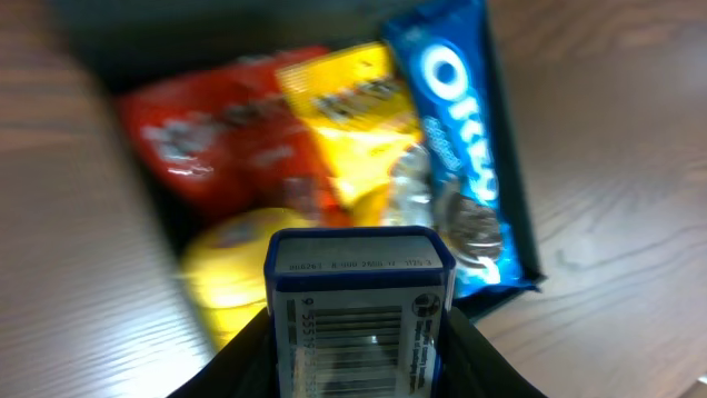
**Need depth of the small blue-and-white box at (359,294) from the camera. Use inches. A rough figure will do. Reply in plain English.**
Along the camera's viewing axis, the small blue-and-white box at (359,294) is 3 inches out.

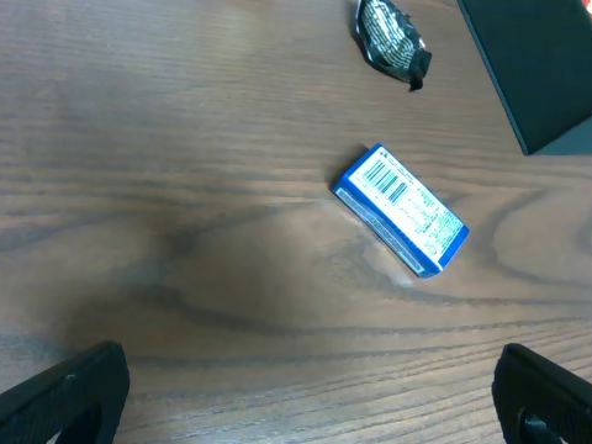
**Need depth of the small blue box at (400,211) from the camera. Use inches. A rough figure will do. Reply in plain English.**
Along the camera's viewing axis, the small blue box at (400,211) is 9 inches out.

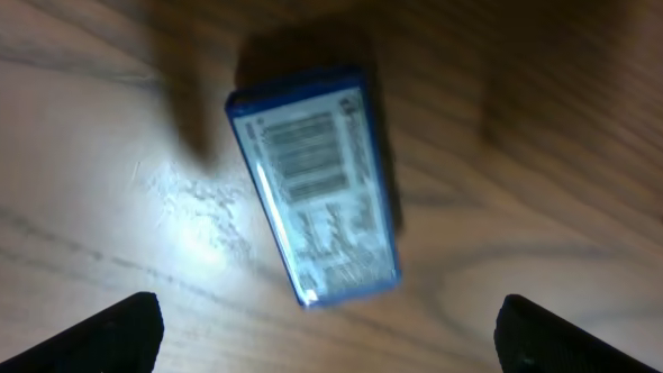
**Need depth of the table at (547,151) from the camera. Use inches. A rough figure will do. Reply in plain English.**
Along the camera's viewing axis, the table at (547,151) is 5 inches out.

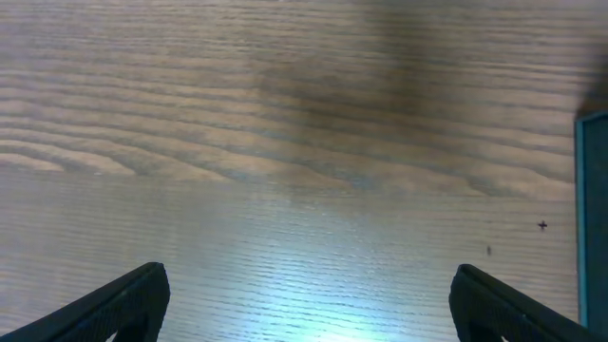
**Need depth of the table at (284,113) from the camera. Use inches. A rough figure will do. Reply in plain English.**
Along the camera's viewing axis, the table at (284,113) is 9 inches out.

